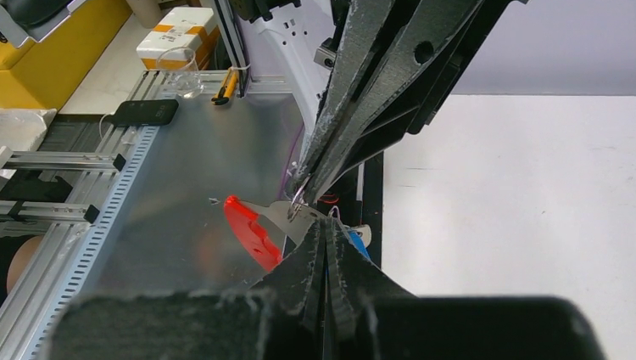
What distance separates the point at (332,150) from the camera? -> That's 0.166 m.
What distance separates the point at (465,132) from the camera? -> That's 0.724 m.
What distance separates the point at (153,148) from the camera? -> That's 0.796 m.
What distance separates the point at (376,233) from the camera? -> That's 0.619 m.
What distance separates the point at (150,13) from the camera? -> That's 2.495 m.
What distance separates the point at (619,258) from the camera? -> That's 0.545 m.
